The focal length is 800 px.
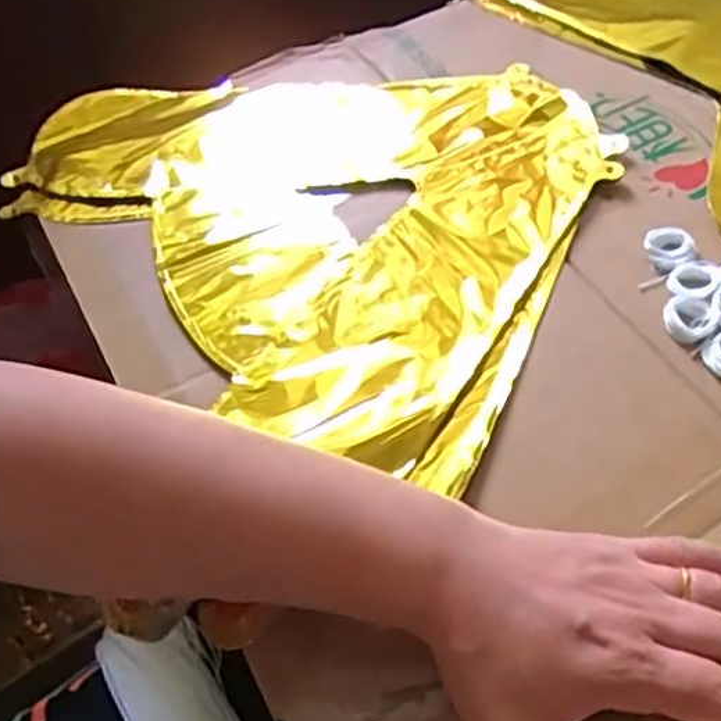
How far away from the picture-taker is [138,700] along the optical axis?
0.51 metres

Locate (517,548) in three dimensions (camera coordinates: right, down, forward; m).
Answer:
(0.062, 0.074, 0.312)

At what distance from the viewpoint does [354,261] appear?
0.47 meters

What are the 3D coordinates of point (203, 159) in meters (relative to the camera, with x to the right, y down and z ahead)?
(-0.103, -0.135, 0.551)

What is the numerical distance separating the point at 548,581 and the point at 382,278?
216mm

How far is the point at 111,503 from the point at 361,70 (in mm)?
423

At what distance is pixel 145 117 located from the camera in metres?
0.60

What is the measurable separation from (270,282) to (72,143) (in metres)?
0.22

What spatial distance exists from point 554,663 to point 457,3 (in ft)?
1.86

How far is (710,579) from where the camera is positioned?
30.9 cm

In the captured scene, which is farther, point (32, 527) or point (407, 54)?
point (407, 54)

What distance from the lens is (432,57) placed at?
0.61m

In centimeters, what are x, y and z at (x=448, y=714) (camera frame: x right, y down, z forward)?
(3.7, 14.6, 33.0)

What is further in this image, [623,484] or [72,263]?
[72,263]

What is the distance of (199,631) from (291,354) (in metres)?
0.23

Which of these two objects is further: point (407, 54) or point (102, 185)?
point (407, 54)

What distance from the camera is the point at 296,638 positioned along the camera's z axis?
0.35m

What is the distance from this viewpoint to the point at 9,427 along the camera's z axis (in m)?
0.31

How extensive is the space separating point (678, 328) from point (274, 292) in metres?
0.23

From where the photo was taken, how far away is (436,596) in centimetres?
30.2

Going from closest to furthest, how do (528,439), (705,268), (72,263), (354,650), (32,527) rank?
(32,527) → (354,650) → (528,439) → (705,268) → (72,263)

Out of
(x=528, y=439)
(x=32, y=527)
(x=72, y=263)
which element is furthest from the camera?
(x=72, y=263)

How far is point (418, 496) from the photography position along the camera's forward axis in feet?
1.05
